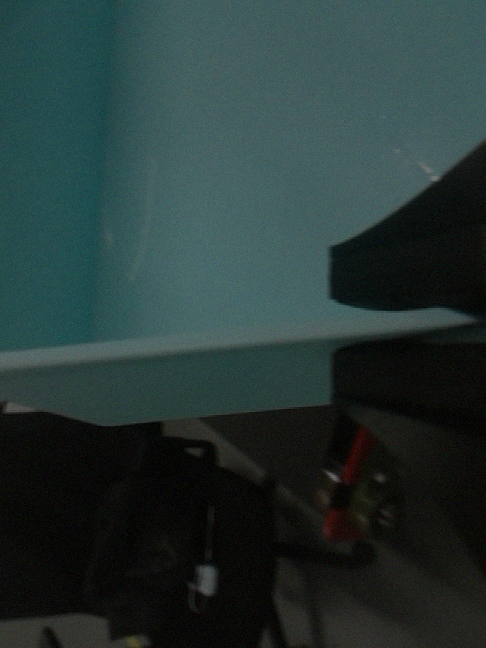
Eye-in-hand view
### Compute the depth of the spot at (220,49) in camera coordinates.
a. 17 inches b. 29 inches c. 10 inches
c. 10 inches

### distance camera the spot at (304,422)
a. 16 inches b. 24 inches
b. 24 inches

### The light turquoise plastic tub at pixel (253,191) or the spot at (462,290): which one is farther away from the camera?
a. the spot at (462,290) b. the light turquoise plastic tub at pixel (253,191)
b. the light turquoise plastic tub at pixel (253,191)

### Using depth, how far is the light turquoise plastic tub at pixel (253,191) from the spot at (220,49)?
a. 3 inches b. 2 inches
a. 3 inches

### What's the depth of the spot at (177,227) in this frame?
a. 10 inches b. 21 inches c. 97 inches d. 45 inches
a. 10 inches

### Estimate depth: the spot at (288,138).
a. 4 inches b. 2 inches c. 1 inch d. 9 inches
d. 9 inches

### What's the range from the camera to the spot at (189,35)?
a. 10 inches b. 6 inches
a. 10 inches

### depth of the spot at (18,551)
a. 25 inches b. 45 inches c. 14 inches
b. 45 inches

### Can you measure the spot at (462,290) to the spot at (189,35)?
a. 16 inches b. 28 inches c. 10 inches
c. 10 inches

